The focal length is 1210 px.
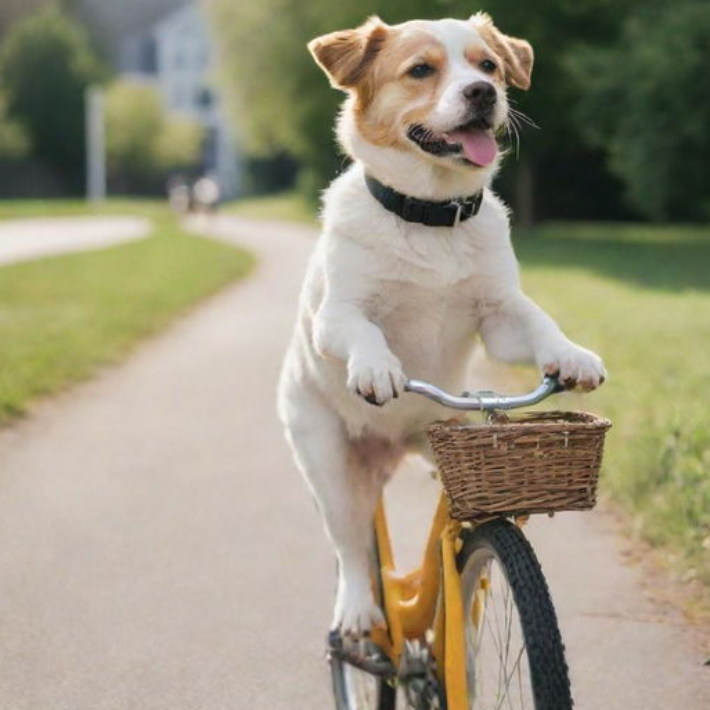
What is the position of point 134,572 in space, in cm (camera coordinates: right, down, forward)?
(-94, 93, 523)

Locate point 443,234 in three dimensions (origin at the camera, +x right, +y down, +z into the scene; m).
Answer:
(0.24, -0.32, 3.23)

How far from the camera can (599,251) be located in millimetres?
24486

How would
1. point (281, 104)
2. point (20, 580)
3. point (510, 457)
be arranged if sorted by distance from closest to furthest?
point (510, 457)
point (20, 580)
point (281, 104)

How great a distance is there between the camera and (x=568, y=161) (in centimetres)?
3795

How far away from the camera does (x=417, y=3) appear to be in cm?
2901

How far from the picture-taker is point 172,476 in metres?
6.86

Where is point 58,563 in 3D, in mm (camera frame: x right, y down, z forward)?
(-1289, 910, 5321)

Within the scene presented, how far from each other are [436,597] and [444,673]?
13.6 inches

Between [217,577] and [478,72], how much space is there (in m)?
2.66

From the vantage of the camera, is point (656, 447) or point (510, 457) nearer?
point (510, 457)

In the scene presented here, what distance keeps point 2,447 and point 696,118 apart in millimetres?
17399

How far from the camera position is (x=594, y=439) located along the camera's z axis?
266cm

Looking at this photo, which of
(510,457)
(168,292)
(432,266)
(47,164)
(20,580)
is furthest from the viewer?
(47,164)

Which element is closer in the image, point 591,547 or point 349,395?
point 349,395

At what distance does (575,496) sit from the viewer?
8.86ft

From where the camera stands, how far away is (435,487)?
21.9ft

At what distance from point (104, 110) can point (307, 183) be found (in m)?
25.3

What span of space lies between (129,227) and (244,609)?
31.2m

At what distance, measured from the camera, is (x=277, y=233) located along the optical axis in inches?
1295

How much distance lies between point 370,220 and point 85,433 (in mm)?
5071

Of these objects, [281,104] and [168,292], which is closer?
[168,292]

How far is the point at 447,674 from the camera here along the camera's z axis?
291 cm
